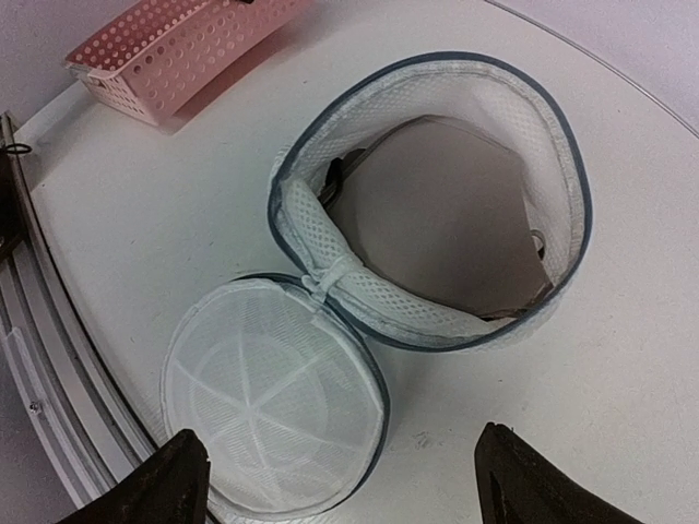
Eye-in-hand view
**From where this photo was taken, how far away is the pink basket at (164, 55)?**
30.0 cm

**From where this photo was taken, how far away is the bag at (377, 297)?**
18.9 cm

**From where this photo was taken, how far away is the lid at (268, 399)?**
20.4 cm

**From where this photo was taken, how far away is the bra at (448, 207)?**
20.1 cm

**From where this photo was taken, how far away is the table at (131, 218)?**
31.7 cm

